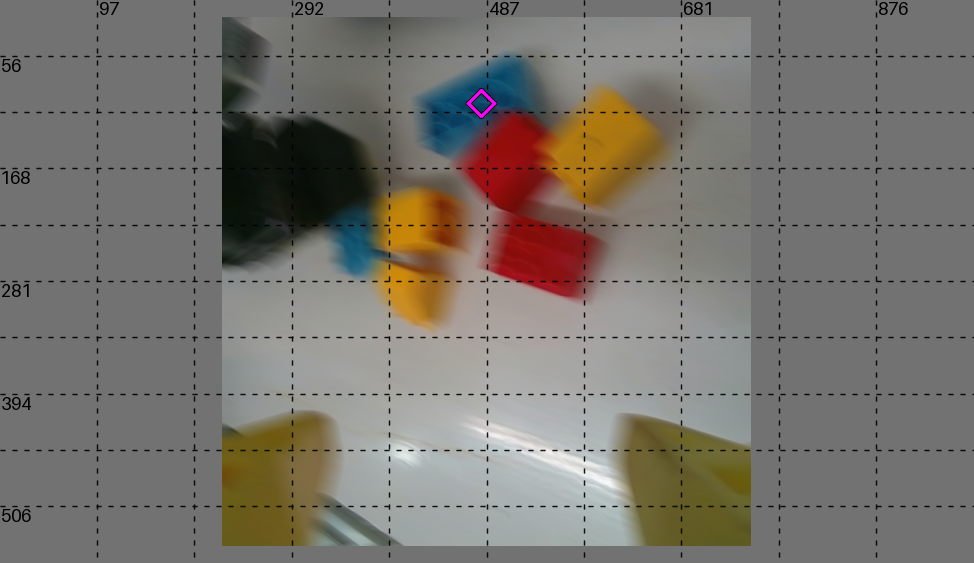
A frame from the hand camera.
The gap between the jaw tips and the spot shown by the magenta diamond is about 19.0 cm.
